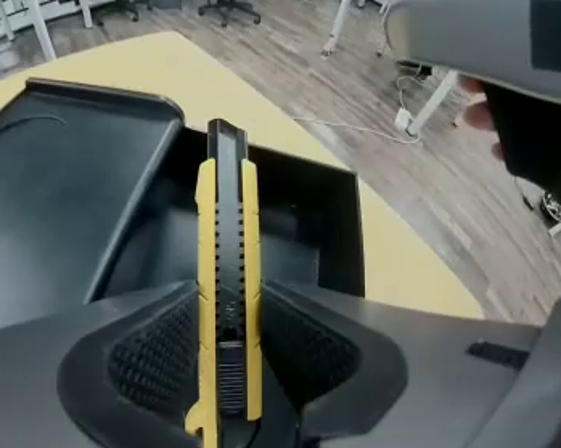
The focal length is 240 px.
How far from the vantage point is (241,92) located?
0.270 meters

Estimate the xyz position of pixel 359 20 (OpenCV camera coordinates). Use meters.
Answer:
(1.308, -2.842, 2.760)

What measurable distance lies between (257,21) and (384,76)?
1.360 m

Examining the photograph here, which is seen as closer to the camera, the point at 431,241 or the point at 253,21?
the point at 431,241

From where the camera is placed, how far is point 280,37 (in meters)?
1.835

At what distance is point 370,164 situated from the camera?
1.365m

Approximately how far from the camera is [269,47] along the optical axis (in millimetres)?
1694

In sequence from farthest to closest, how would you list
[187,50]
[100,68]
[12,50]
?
[12,50] → [187,50] → [100,68]

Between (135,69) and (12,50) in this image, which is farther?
(12,50)

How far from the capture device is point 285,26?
199.4 centimetres

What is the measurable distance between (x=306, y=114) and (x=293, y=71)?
0.510m

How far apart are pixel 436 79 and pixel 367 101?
156.5 cm

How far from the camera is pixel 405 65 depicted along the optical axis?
2274 millimetres

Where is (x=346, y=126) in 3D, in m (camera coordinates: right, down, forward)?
(0.433, -0.597, 1.455)

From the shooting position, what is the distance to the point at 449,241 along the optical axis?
1.306m

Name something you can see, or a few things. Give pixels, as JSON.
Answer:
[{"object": "yellow-and-black utility knife", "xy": [227, 241]}, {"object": "open black box", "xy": [37, 209]}]

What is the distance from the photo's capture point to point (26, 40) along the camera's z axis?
101.8 cm

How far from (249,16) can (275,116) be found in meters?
2.624
